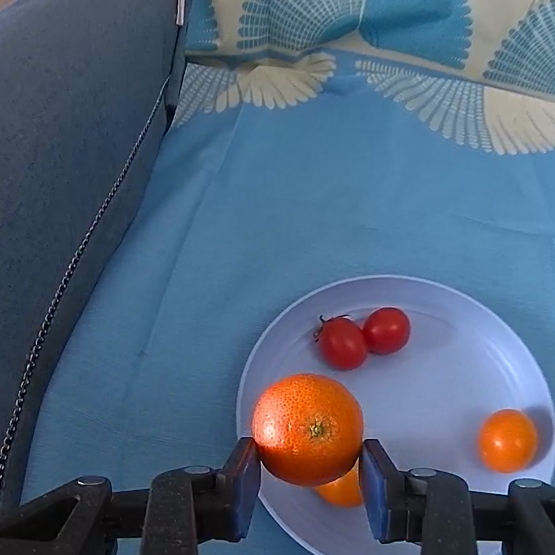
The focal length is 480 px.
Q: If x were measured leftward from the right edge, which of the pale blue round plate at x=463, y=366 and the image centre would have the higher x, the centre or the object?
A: the centre
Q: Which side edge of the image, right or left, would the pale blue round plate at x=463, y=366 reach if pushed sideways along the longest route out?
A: left
